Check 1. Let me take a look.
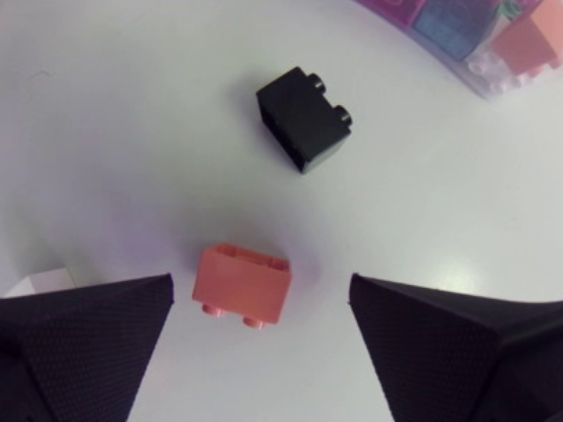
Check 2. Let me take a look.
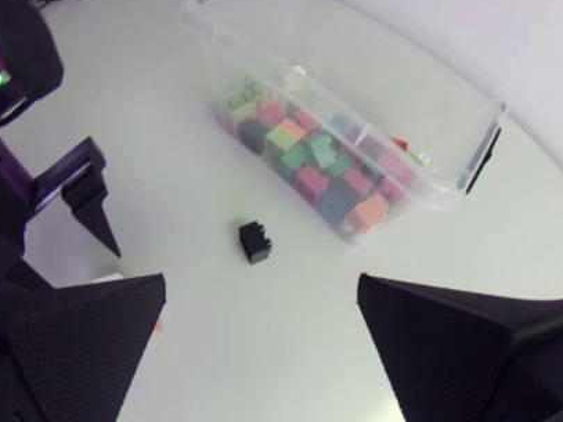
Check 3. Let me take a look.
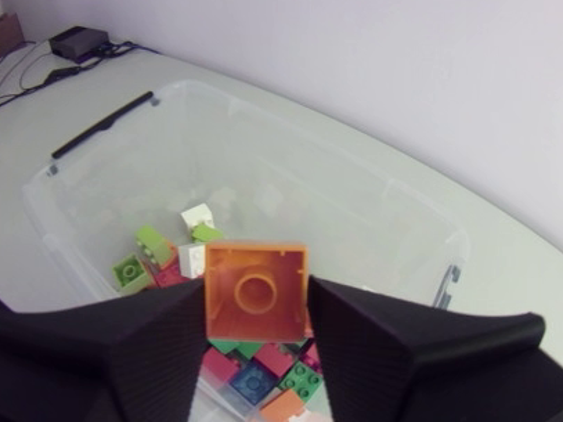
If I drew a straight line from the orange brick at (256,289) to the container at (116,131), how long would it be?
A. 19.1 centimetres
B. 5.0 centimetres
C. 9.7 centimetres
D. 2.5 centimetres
A
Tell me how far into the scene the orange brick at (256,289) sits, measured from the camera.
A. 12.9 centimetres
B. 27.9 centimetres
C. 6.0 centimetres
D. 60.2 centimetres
A
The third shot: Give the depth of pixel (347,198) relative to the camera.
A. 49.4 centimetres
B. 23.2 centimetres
B
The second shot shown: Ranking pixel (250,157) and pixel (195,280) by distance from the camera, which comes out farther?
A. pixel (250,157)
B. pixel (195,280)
A
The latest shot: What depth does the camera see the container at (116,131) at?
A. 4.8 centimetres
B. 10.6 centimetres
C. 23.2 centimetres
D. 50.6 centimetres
C
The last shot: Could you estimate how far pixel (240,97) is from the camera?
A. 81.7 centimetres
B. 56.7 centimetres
B
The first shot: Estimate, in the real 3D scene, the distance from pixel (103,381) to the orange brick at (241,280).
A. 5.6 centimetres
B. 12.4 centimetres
A
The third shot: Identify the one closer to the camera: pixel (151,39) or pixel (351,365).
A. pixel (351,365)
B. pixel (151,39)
A
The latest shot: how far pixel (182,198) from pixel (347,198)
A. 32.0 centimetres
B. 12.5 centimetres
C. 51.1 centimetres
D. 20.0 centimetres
D
